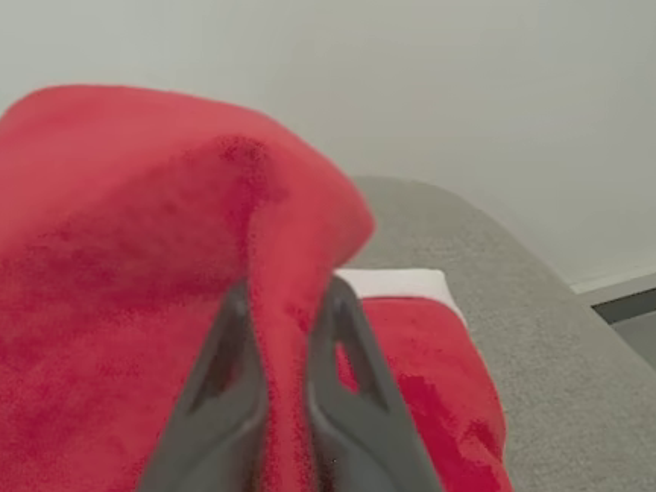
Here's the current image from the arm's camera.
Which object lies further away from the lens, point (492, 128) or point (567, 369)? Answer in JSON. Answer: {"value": "point (492, 128)"}
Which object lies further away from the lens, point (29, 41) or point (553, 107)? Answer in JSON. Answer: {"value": "point (553, 107)"}
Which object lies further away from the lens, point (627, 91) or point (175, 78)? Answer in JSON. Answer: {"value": "point (627, 91)"}
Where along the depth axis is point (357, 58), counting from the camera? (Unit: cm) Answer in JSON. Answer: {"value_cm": 52.6}
